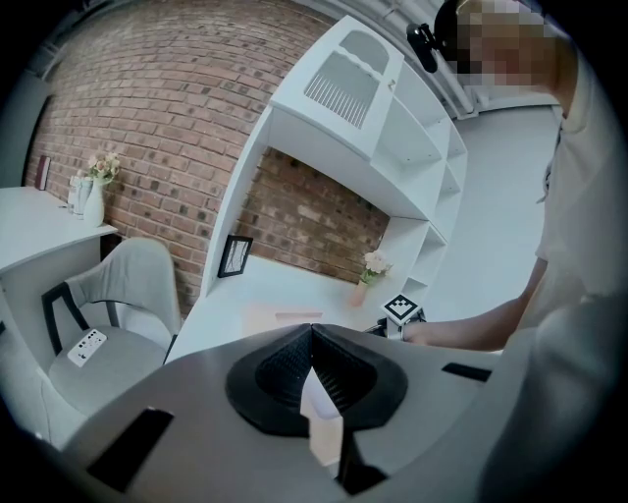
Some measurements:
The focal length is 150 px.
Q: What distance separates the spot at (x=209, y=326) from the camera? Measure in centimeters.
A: Roughly 26.0 cm from the viewpoint.
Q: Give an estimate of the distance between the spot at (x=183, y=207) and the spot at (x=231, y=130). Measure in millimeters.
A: roughly 381 mm
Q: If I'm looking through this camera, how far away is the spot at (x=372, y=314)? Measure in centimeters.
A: About 67.4 cm.
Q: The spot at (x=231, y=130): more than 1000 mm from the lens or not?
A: no
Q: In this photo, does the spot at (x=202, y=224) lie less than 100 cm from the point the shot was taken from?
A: yes
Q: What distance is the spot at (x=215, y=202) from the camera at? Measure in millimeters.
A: Approximately 537 mm.
